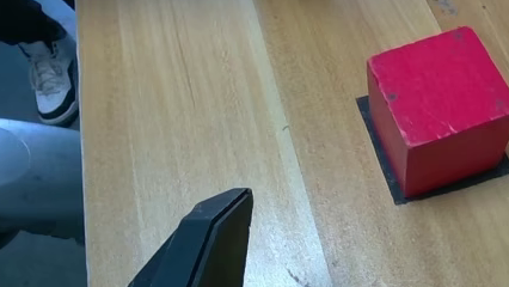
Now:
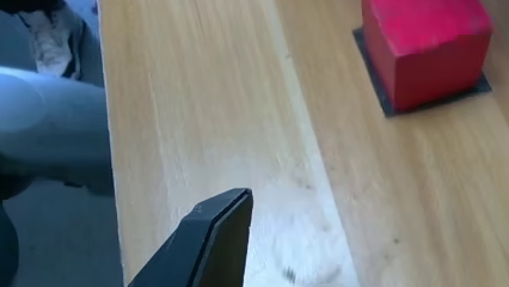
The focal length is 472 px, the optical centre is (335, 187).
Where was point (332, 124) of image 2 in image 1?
[335, 210]
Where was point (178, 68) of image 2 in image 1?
[164, 141]
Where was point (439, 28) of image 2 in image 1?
[457, 111]
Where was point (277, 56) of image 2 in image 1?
[274, 128]
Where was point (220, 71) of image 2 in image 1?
[210, 144]
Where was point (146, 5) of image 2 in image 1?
[131, 67]
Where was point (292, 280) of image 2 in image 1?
out of view
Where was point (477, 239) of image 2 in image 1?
out of view
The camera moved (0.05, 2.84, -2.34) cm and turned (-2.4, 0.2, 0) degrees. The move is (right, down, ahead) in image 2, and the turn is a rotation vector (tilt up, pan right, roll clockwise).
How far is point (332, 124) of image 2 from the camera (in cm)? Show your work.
Match in image 1: (335, 210)
Lens distortion: small
With the camera's turn undone = (335, 210) rotated by (2.4, -0.2, 0) degrees = (333, 190)
Disparity in y = 190 − 124 = 66 px
Pixels from centre = 190 − 187 = 3 px
Depth = (focal length × move down − pixels from centre × move ahead) / disparity = (472 × 2.84 − 3 × (-2.34)) / 66 = (1340.48 − (-7.02)) / 66 = 1347.5 / 66 = 20.4 cm
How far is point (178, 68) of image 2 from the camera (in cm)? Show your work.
Match in image 1: (164, 141)
Lens distortion: small
With the camera's turn undone = (164, 141) rotated by (2.4, -0.2, 0) degrees = (161, 121)
Disparity in y = 121 − 68 = 53 px
Pixels from centre = 121 − 187 = -66 px
Depth = (focal length × move down − pixels from centre × move ahead) / disparity = (472 × 2.84 − (-66) × (-2.34)) / 53 = (1340.48 − 154.44) / 53 = 1186.04 / 53 = 22.4 cm
